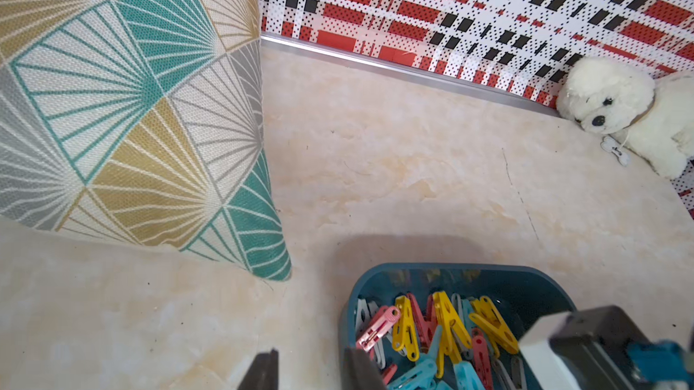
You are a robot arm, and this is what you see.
Is the patterned pillow at (64, 71) rightward of where the gripper currently is?

No

Lateral offset, tool tip to the yellow clothespin at (486, 317)? Measure in cm. Just the number. Use signs: + is left.

-19.3

What is the remaining forward travel for the fingers to reach the yellow clothespin at (486, 317)? Measure in cm. Just the number.

18.1

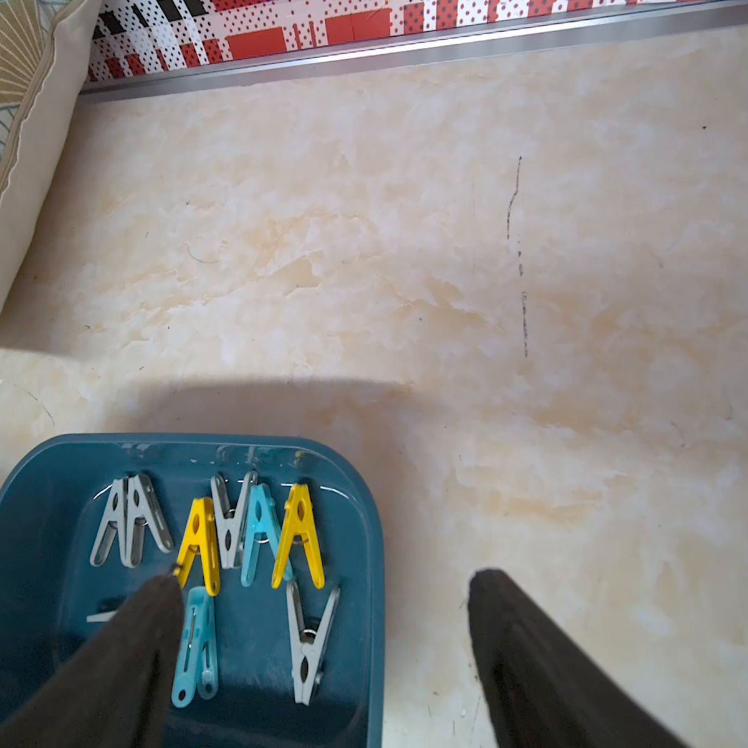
Is the teal-blue clothespin at (197, 645) rightward of where the gripper currently is?

No

Lateral offset, tool tip to the yellow clothespin at (297, 523)? Measure in cm. Just the number. Count left as positive.

1.3

What is the remaining forward travel for the fingers to reach the yellow clothespin at (297, 523)? Measure in cm. Just the number.

12.6

